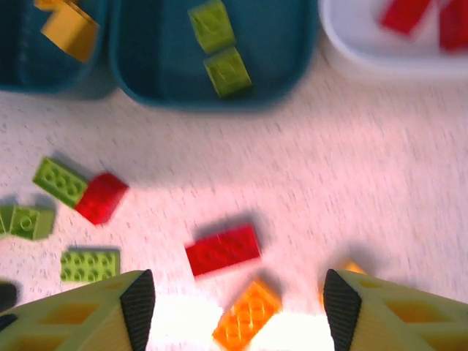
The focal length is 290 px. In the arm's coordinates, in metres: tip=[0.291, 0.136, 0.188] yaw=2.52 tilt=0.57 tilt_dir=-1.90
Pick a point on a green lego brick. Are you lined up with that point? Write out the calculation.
Green lego brick: at (55, 178)
Where the gripper would land: (273, 230)
Error right in the image ≈ -0.228 m
Error up in the image ≈ 0.054 m
Image right, in the arm's axes = (cos(yaw), sin(yaw)) = (cos(2.52), sin(2.52)) = (-0.813, 0.582)
Image up, in the arm's axes = (-sin(yaw), cos(yaw)) = (-0.582, -0.813)
Move = error right · image right + error up · image up = -0.228 · (-0.813, 0.582) + 0.054 · (-0.582, -0.813) = (0.154, -0.177) m
New position = tip + move = (0.291, 0.136) + (0.154, -0.177) = (0.445, -0.041) m
Length of the move = √(0.154² + (-0.177)²) = 0.235 m
Lined up (within 0.02 m)? 0.235 ≥ 0.02, so no
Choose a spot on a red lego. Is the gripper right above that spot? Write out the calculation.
Red lego: at (235, 246)
Where the gripper would land: (273, 230)
Error right in the image ≈ -0.032 m
Error up in the image ≈ -0.012 m
Image right, in the arm's axes = (cos(yaw), sin(yaw)) = (cos(2.52), sin(2.52)) = (-0.813, 0.582)
Image up, in the arm's axes = (-sin(yaw), cos(yaw)) = (-0.582, -0.813)
Move = error right · image right + error up · image up = -0.032 · (-0.813, 0.582) + (-0.012) · (-0.582, -0.813) = (0.033, -0.009) m
New position = tip + move = (0.291, 0.136) + (0.033, -0.009) = (0.324, 0.127) m
Length of the move = √(0.033² + (-0.009)²) = 0.034 m
Lined up (within 0.02 m)? 0.034 ≥ 0.02, so no
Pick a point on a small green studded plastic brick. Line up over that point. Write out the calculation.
Small green studded plastic brick: at (82, 266)
Where the gripper would land: (273, 230)
Error right in the image ≈ -0.195 m
Error up in the image ≈ -0.038 m
Image right, in the arm's axes = (cos(yaw), sin(yaw)) = (cos(2.52), sin(2.52)) = (-0.813, 0.582)
Image up, in the arm's axes = (-sin(yaw), cos(yaw)) = (-0.582, -0.813)
Move = error right · image right + error up · image up = -0.195 · (-0.813, 0.582) + (-0.038) · (-0.582, -0.813) = (0.181, -0.083) m
New position = tip + move = (0.291, 0.136) + (0.181, -0.083) = (0.472, 0.053) m
Length of the move = √(0.181² + (-0.083)²) = 0.199 m
Lined up before the move (within 0.02 m)? 0.199 ≥ 0.02, so no
